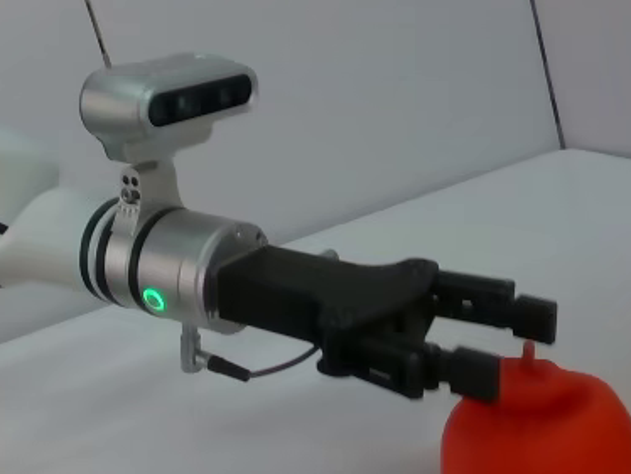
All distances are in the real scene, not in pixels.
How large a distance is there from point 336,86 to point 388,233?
6.00 inches

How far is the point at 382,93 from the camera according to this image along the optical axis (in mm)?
973

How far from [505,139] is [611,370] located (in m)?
0.49

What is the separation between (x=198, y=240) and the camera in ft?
1.65

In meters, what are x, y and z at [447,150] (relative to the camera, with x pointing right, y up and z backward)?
(0.131, 0.085, -1.009)

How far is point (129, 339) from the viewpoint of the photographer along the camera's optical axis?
0.81m

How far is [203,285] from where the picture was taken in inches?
19.31

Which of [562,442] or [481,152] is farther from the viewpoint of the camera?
[481,152]

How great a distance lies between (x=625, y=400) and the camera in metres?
0.53

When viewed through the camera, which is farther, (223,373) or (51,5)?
(51,5)

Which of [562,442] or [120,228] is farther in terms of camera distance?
[120,228]

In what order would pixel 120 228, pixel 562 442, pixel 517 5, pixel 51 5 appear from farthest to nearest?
pixel 517 5, pixel 51 5, pixel 120 228, pixel 562 442

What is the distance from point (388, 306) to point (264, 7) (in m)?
0.54

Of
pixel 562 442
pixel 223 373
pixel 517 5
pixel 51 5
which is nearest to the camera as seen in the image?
pixel 562 442

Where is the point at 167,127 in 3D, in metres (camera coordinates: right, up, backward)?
(-0.071, 0.053, -0.486)

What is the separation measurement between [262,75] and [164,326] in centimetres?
25.8

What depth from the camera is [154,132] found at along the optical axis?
48.2cm

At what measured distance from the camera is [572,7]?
944 millimetres

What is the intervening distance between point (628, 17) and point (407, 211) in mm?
257

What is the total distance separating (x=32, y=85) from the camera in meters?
0.87

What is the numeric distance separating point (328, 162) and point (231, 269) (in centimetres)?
49.0

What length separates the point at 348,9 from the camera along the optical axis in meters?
0.94

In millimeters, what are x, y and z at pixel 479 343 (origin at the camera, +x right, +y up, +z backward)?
(102, -66, -643)
